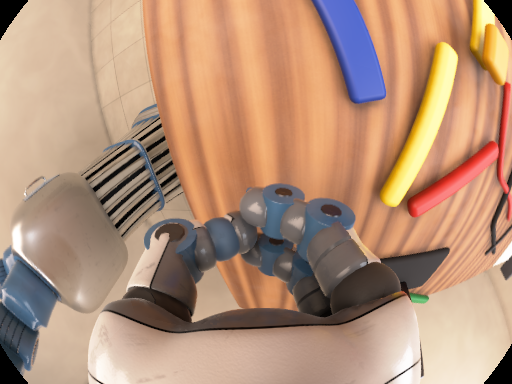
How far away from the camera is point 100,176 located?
1.230 feet

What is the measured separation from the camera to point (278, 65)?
117 mm

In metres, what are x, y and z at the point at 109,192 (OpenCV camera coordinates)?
(-0.425, 0.001, 0.400)

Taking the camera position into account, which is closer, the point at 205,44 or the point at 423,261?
the point at 205,44

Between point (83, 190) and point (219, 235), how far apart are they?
0.45 metres

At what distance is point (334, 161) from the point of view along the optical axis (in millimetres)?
153

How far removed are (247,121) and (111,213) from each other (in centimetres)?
52.5

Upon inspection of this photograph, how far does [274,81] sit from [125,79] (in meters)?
1.29

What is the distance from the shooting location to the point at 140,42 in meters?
0.66

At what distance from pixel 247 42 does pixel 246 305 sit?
470 millimetres

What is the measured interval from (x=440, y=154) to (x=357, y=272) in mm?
194

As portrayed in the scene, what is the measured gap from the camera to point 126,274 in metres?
1.18

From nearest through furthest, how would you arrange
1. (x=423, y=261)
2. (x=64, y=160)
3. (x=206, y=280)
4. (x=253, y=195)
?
1. (x=253, y=195)
2. (x=423, y=261)
3. (x=64, y=160)
4. (x=206, y=280)

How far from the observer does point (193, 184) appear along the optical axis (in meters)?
0.20

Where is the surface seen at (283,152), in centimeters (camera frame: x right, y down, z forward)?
(2.5, -3.6, 15.8)

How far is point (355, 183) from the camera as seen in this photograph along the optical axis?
0.16 metres

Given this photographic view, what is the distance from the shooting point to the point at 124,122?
3.211ft

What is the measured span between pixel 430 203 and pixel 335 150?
13.0 centimetres

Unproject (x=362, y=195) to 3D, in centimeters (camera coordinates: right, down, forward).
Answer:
(11.1, 0.4, 16.5)

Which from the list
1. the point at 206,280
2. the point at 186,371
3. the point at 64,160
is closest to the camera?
the point at 186,371

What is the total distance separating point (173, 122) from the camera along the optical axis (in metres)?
0.16

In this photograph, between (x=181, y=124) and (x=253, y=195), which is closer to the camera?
(x=253, y=195)
